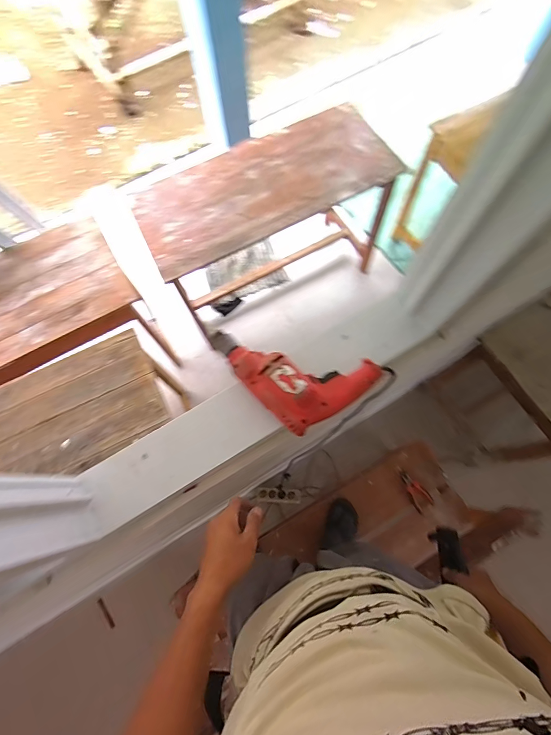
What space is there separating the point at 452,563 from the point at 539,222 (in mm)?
619

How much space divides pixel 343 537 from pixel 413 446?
435 mm

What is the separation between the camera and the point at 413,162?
1980 millimetres

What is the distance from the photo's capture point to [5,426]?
1.078 meters

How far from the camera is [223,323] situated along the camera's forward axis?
1939 millimetres

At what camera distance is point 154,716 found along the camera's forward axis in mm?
323

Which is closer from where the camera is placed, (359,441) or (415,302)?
(415,302)

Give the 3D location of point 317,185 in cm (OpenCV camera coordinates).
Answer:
(16.3, -69.6, 136.0)

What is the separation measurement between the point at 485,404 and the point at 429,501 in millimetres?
510

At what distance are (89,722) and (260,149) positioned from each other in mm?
2434

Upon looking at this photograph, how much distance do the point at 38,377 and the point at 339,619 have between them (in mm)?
1169

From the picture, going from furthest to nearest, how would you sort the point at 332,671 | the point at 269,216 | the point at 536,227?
the point at 269,216 > the point at 536,227 > the point at 332,671

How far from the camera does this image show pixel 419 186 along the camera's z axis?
5.551 feet

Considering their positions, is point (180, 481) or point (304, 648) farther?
point (180, 481)

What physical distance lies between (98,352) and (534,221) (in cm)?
116.6

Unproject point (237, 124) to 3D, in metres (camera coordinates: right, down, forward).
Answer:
(-0.172, -1.086, 1.588)

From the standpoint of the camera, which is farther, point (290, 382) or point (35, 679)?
point (35, 679)

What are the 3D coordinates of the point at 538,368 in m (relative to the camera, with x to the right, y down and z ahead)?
(0.856, 0.002, 1.154)

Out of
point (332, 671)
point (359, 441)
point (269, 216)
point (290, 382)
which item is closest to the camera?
point (332, 671)

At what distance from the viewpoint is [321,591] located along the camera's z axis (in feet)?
1.357

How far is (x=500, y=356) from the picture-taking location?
1.179 metres

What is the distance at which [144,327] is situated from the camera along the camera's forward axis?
4.591 ft

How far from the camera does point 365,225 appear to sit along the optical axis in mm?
2080
